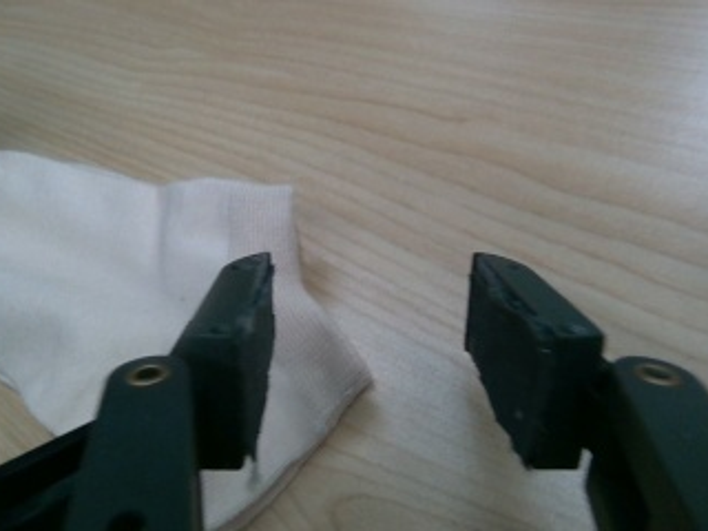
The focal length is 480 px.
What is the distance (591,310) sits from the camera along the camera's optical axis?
0.13m

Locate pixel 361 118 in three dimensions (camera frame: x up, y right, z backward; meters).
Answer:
(0.056, 0.003, -0.185)

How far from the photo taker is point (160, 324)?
126 mm

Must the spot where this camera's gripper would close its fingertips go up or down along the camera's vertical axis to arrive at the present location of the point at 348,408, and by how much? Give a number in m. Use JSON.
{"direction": "down", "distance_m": 0.031}

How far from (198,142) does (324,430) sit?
0.427 ft

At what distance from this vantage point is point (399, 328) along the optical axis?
0.14m

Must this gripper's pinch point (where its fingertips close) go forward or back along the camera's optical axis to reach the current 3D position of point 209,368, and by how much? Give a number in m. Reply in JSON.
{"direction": "back", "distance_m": 0.046}

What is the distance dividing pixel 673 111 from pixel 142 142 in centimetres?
19.8

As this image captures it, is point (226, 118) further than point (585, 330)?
Yes

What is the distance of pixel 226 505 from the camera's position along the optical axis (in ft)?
0.37

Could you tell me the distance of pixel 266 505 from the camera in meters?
0.12

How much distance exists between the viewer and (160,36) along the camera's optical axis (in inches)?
9.74

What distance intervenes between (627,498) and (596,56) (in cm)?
16.7

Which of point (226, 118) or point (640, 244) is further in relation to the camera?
point (226, 118)

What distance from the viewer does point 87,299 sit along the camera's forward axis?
0.14 m

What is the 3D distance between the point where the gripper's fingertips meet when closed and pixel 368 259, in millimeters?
37

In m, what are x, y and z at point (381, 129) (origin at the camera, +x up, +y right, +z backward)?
(0.051, 0.010, -0.179)

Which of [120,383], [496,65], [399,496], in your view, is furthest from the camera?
[496,65]

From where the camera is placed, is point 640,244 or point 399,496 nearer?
point 399,496

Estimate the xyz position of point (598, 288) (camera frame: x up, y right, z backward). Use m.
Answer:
(-0.006, 0.065, -0.131)

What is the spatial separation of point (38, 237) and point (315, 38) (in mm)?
144

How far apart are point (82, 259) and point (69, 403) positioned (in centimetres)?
5.6

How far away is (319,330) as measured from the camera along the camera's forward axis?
10.7 cm

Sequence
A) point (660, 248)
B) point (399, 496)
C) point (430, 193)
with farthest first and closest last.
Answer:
point (430, 193) → point (660, 248) → point (399, 496)

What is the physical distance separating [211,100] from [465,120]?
110mm

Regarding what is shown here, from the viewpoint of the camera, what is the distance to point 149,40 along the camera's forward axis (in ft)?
0.81

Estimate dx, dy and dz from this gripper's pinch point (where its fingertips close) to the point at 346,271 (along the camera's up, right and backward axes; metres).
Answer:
(0.005, -0.006, -0.035)
